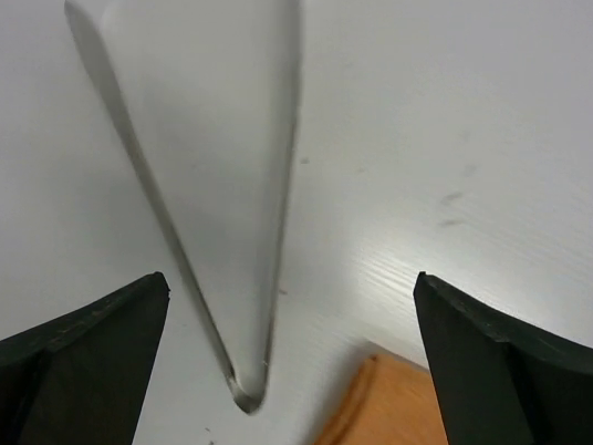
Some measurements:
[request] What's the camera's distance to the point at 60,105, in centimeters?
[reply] 29.4 cm
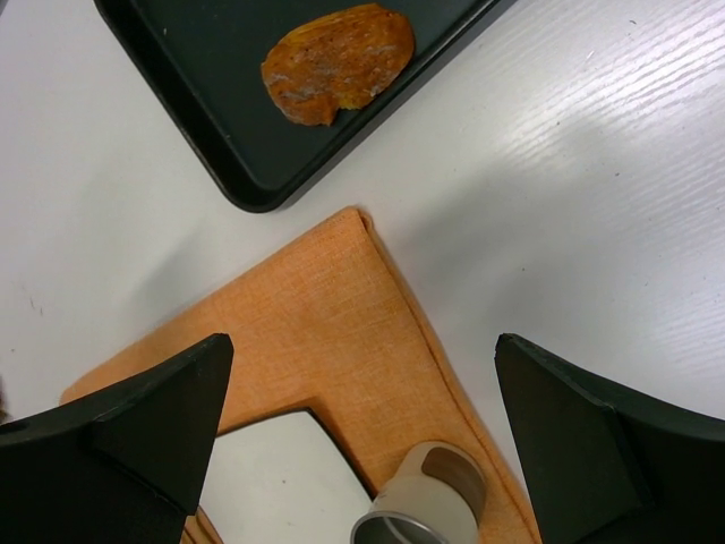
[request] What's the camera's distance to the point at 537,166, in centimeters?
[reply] 26.2 cm
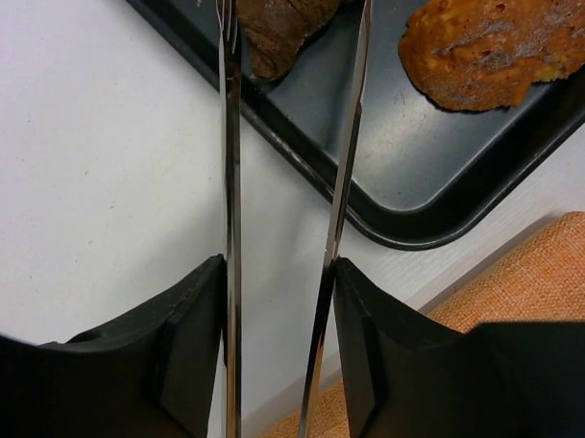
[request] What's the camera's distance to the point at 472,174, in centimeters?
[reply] 18.6 cm
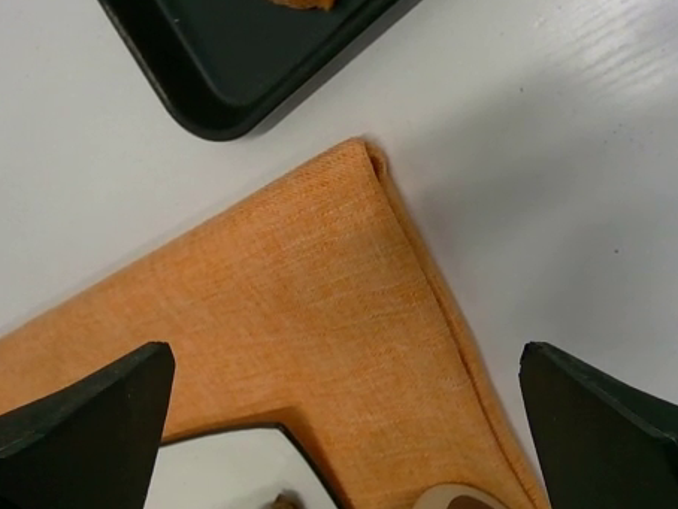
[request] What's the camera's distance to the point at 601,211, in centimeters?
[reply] 23.4 cm
